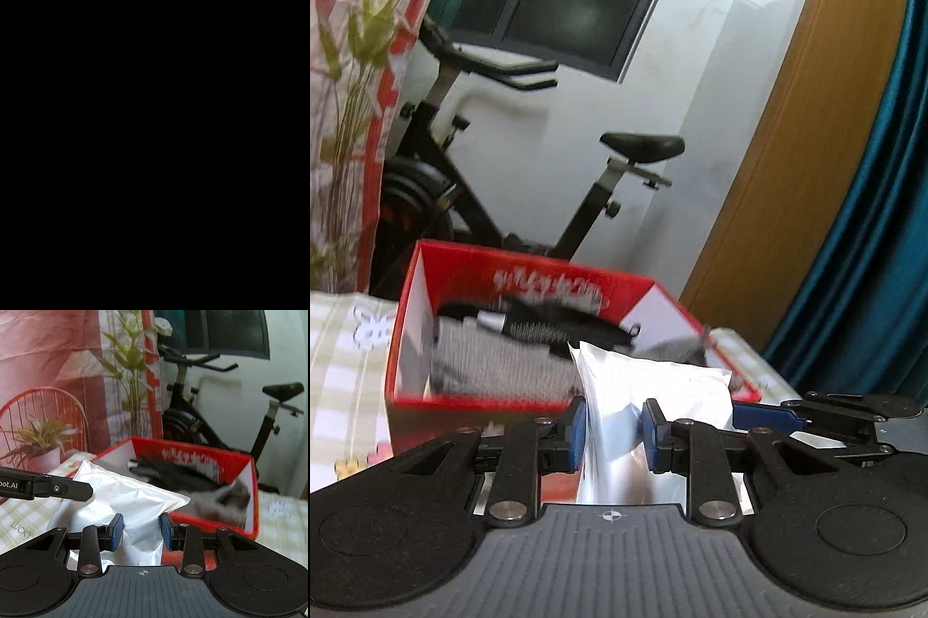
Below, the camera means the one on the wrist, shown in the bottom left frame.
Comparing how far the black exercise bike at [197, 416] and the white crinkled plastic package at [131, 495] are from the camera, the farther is the black exercise bike.
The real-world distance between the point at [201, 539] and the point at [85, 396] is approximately 28.6 inches.
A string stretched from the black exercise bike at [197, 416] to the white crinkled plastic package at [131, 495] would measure 39.2 inches.
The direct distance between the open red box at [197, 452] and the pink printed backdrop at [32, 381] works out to 23.1 inches.
